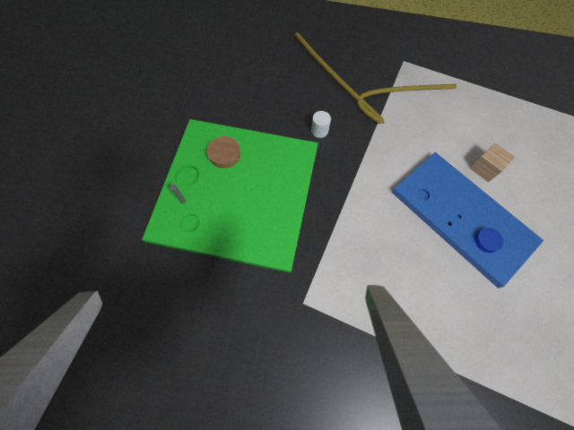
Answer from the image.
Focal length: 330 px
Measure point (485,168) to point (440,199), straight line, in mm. 72 mm
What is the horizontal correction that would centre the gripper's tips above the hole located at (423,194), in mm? 240 mm
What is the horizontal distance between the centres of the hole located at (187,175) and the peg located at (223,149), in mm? 54 mm
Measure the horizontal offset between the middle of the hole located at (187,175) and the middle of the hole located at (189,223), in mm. 63 mm
